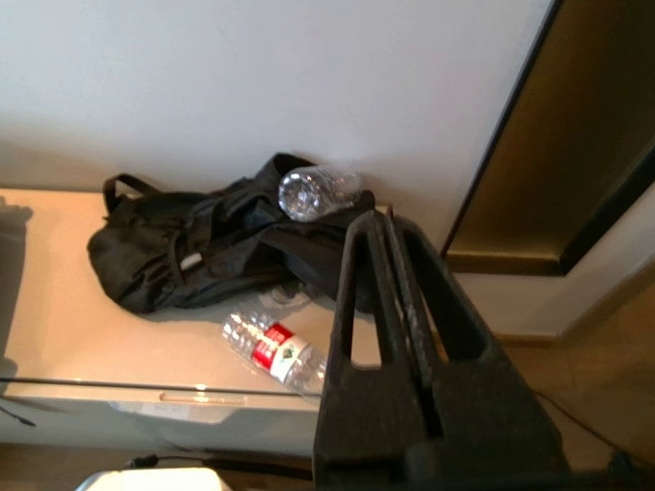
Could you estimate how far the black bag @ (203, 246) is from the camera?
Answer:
0.694 m
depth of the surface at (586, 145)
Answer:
0.805 m
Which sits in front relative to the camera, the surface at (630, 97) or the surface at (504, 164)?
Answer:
the surface at (630, 97)
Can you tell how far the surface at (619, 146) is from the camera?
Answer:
0.816 m
